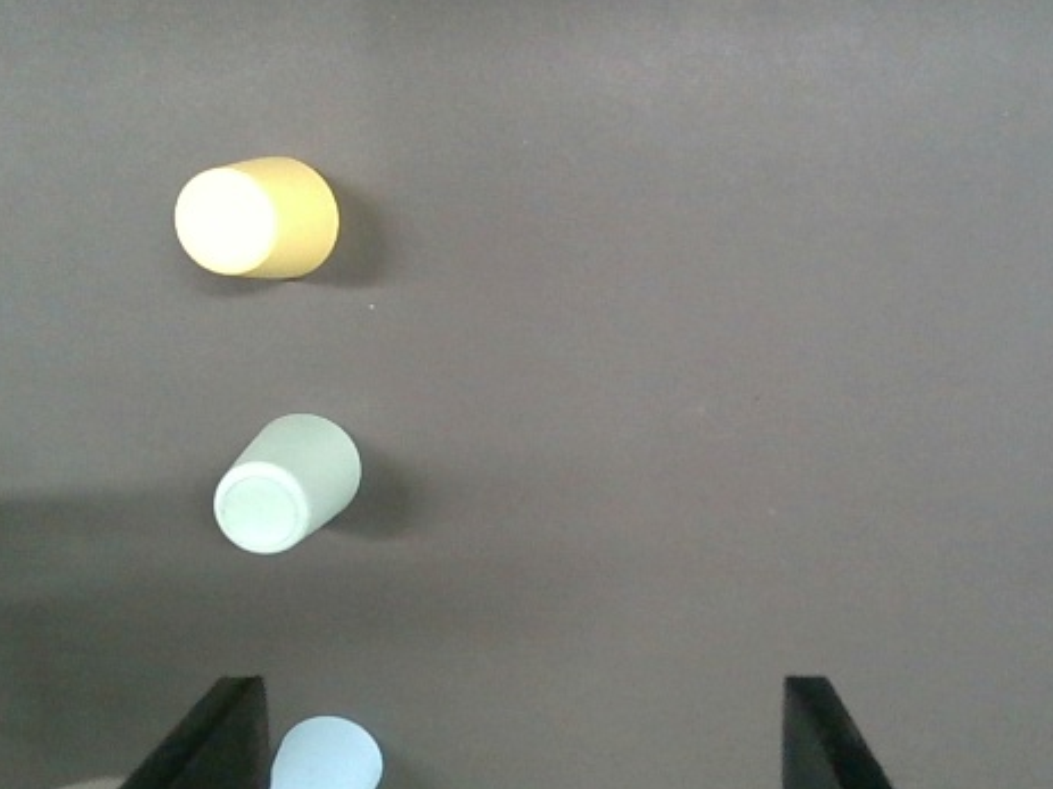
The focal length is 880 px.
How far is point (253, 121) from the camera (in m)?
0.542
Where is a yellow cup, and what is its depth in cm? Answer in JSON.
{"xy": [253, 219], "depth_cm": 47.3}
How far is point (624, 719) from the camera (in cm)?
63.0
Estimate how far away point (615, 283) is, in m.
0.562
